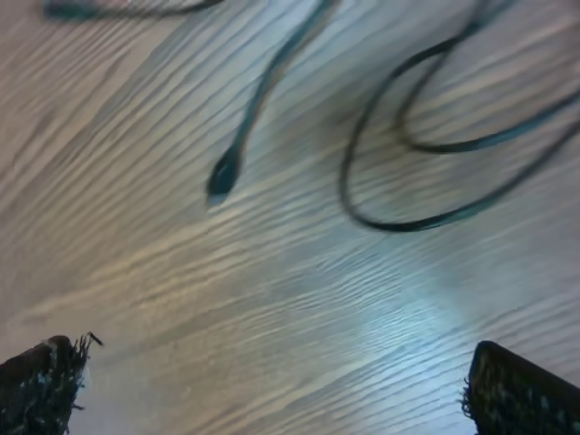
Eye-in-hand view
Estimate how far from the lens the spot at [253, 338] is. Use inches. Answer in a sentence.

As far as I can tell, the spot at [253, 338] is 12.7 inches from the camera.

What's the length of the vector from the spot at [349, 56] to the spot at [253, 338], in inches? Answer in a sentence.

The 3D distance between the spot at [349, 56] and the spot at [253, 338] comes to 8.9 inches.

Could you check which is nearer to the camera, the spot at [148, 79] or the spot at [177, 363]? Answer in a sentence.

Comparing the spot at [148, 79] and the spot at [177, 363], the smaller distance from the camera belongs to the spot at [148, 79].

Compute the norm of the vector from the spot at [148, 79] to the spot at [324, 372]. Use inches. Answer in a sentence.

The 3D distance between the spot at [148, 79] and the spot at [324, 372] comes to 10.3 inches.

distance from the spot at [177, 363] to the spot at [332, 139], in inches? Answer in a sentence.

The distance separating the spot at [177, 363] and the spot at [332, 139] is roughly 9.3 inches.

